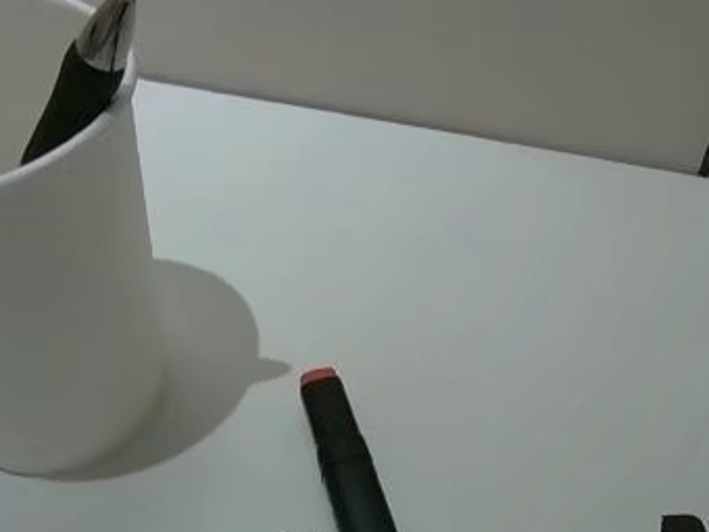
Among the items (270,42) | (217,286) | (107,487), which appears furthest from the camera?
(270,42)

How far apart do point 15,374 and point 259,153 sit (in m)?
0.167

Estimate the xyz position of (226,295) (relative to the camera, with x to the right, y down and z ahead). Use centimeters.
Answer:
(-4.5, 1.1, 30.6)

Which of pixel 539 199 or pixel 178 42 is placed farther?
pixel 178 42

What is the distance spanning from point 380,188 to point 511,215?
0.055 m

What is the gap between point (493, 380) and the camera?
10.90 inches

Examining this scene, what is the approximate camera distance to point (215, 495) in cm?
24.9

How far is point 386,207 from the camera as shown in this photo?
336mm

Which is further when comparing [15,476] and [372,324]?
[372,324]

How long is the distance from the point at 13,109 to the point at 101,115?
65 millimetres

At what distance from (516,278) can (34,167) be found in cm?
18.5

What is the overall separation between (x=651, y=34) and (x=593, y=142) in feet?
0.189

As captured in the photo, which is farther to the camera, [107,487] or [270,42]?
[270,42]

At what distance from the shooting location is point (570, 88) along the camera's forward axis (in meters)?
0.340

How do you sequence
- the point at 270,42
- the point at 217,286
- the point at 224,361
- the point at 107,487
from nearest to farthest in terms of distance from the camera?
the point at 107,487
the point at 224,361
the point at 217,286
the point at 270,42

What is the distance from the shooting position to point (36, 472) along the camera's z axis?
0.254 meters

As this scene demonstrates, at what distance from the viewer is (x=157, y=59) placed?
38.9 centimetres

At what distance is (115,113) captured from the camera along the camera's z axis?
0.617 feet

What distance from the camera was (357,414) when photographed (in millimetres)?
269

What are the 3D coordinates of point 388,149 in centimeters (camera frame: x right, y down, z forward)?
(1.6, -5.0, 36.0)

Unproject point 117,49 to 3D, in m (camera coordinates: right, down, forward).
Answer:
(-0.048, -0.044, 0.179)

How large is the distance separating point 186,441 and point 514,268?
0.444ft

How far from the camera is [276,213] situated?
0.334 metres
